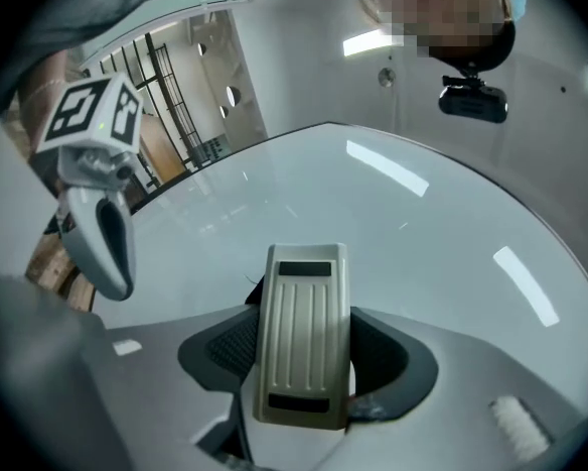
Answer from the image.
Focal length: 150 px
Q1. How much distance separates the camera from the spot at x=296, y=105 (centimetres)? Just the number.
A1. 198.3

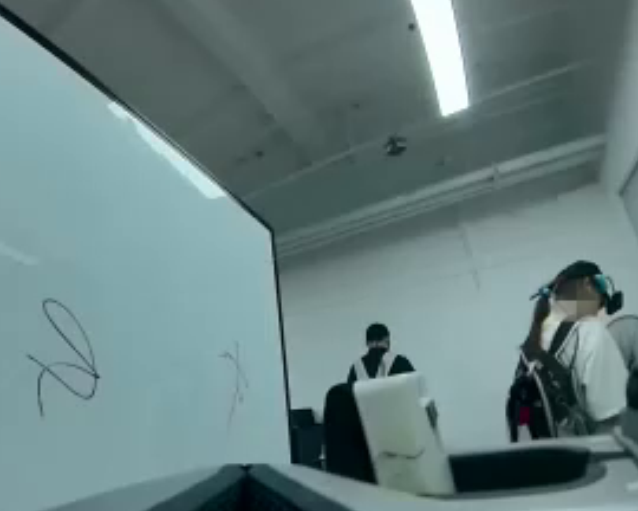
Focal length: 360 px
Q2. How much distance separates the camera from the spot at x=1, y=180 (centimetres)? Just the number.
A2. 35.0

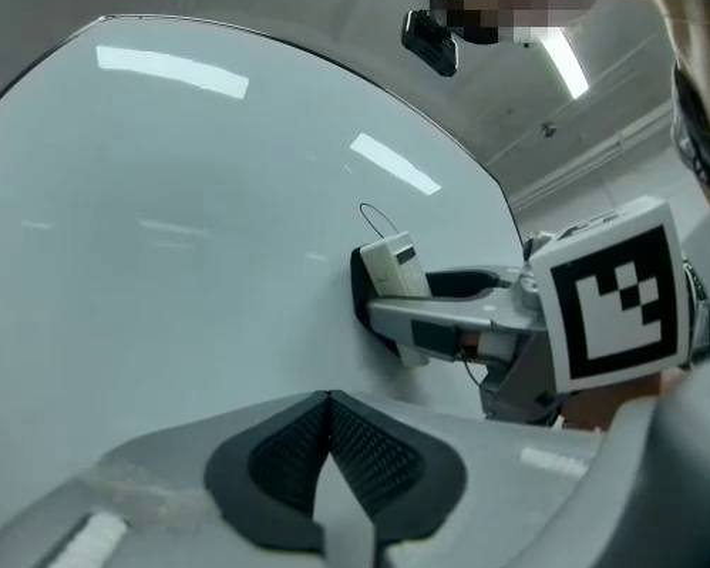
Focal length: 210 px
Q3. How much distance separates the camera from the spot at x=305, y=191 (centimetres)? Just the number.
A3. 20.6

